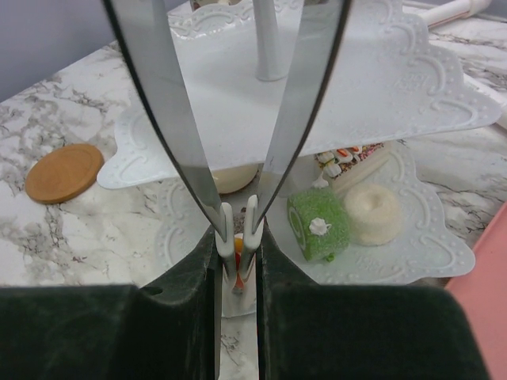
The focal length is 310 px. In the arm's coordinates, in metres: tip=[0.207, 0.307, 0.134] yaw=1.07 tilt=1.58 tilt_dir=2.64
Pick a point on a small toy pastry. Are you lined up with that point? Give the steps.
Small toy pastry: at (372, 206)
Spot straight below the gripper: (267, 319)
Offset right in the picture ≈ 0.095 m
Offset up in the picture ≈ 0.079 m
Picture right, in the arm's axes = (cos(yaw), sin(yaw)) = (cos(1.07), sin(1.07)) = (0.480, 0.877)
Picture up, in the arm's axes = (-sin(yaw), cos(yaw)) = (-0.877, 0.480)
Move = offset right × picture right + offset up × picture up = 0.095 × (0.480, 0.877) + 0.079 × (-0.877, 0.480) = (-0.024, 0.121) m
Goal = tip + move = (0.207, 0.307) + (-0.024, 0.121) = (0.183, 0.428) m
Distance to move = √((-0.024)² + 0.121²) = 0.123 m
Lined up (within 0.02 m)? 0.123 ≥ 0.02, so no
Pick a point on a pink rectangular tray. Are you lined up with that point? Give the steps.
Pink rectangular tray: at (479, 290)
Spot straight below the gripper: (267, 319)
Offset right in the picture ≈ 0.161 m
Offset up in the picture ≈ 0.010 m
Picture right, in the arm's axes = (cos(yaw), sin(yaw)) = (cos(1.07), sin(1.07)) = (0.480, 0.877)
Picture up, in the arm's axes = (-sin(yaw), cos(yaw)) = (-0.877, 0.480)
Move = offset right × picture right + offset up × picture up = 0.161 × (0.480, 0.877) + 0.010 × (-0.877, 0.480) = (0.069, 0.146) m
Goal = tip + move = (0.207, 0.307) + (0.069, 0.146) = (0.276, 0.453) m
Distance to move = √(0.069² + 0.146²) = 0.161 m
Lined up (within 0.02 m)? 0.161 ≥ 0.02, so no
